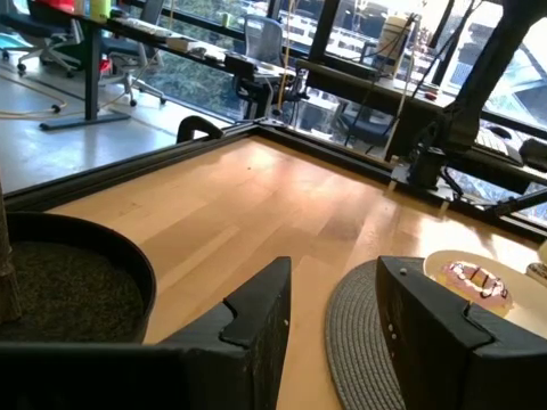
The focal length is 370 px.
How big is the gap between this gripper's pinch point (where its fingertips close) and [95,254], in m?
0.163

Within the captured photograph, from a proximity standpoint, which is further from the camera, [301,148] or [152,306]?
[301,148]

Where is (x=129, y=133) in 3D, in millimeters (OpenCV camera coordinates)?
(-1304, -647, 3467)

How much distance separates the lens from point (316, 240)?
45.9 centimetres

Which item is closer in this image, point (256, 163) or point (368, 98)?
point (256, 163)

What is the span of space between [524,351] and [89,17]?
10.092ft

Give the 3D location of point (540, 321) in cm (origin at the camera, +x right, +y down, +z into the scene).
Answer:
(30.8, 13.5, 39.7)

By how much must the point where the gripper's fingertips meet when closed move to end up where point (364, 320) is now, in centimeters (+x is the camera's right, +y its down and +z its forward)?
(6.6, 8.8, 23.0)

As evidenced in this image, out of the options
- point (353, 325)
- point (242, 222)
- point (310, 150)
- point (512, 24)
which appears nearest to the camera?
point (353, 325)

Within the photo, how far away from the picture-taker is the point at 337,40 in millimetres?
1203

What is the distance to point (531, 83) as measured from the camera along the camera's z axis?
2.841 m

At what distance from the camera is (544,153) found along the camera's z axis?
0.399 m

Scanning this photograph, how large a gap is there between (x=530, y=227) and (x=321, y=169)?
0.433 metres

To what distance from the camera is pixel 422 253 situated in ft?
1.642

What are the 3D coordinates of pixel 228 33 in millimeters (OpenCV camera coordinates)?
(-418, -1611, 3516)

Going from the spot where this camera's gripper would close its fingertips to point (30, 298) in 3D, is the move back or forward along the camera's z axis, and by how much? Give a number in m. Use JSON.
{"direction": "forward", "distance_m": 0.080}

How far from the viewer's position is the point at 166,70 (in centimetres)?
402.8

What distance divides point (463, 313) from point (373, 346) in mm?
267

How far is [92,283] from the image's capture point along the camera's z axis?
0.203 m

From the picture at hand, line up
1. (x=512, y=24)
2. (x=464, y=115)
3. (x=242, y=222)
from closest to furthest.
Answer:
(x=242, y=222)
(x=512, y=24)
(x=464, y=115)

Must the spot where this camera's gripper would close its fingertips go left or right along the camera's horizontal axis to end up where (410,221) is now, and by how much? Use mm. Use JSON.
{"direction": "right", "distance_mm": 208}

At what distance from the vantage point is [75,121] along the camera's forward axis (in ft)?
10.959

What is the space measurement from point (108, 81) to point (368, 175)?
4.037 meters

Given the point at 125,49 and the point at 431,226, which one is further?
the point at 125,49

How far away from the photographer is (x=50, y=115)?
338.2 centimetres

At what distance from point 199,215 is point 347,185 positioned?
323mm

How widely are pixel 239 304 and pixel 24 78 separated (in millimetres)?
4923
